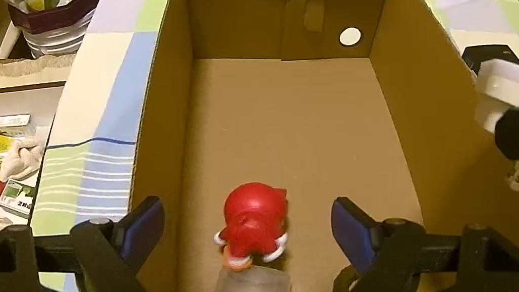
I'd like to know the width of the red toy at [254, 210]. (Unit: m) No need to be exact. 0.04 metres
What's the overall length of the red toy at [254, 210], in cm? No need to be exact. 6 centimetres
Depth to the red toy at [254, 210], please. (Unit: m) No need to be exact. 0.25 metres
